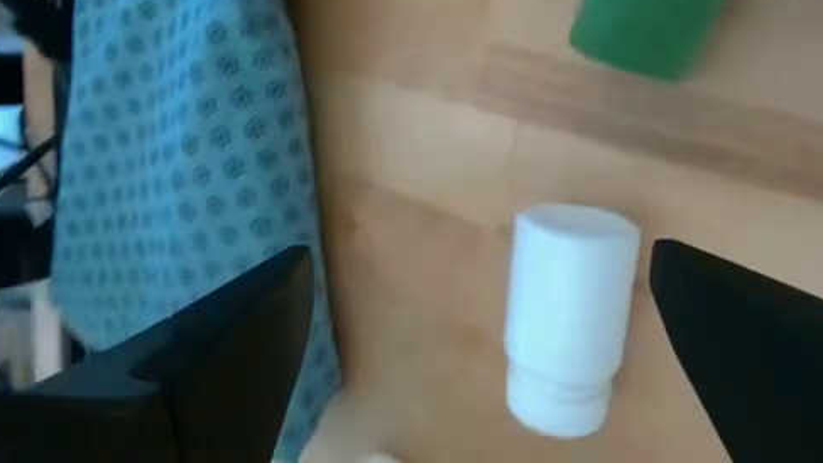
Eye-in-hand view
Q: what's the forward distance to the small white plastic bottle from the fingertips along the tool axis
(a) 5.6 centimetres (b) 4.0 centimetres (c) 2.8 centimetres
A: b
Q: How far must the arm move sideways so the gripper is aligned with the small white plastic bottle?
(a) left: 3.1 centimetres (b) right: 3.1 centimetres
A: b
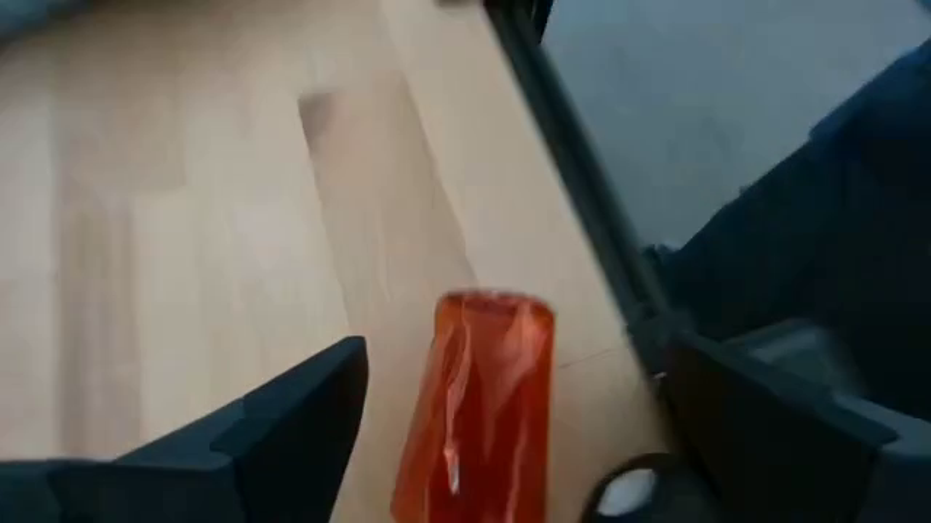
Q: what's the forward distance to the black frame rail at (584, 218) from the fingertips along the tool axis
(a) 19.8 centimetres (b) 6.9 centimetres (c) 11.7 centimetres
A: b
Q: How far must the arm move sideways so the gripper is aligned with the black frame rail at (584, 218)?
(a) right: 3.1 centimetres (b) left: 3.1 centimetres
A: a
